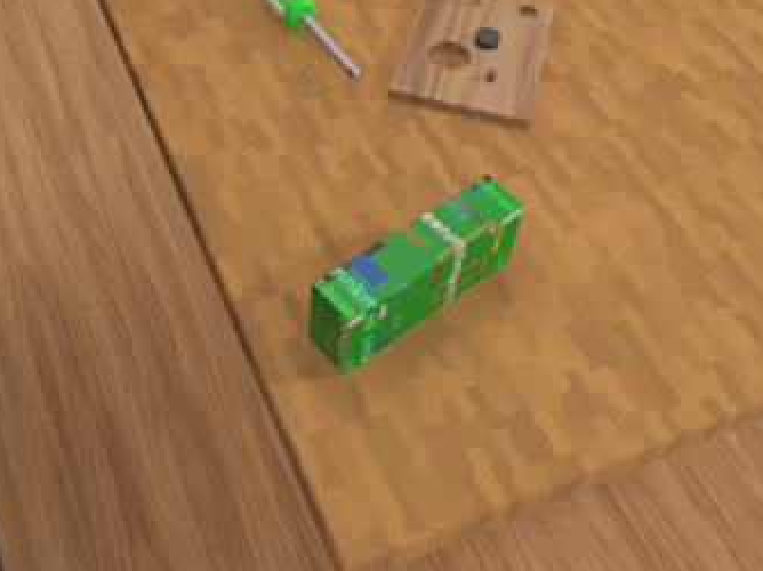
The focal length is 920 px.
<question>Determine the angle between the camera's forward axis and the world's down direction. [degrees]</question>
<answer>37</answer>
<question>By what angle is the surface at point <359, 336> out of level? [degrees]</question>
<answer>90</answer>
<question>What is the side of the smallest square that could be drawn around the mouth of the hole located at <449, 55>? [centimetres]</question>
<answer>3</answer>
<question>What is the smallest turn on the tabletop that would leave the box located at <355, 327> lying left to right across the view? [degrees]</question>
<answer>41</answer>
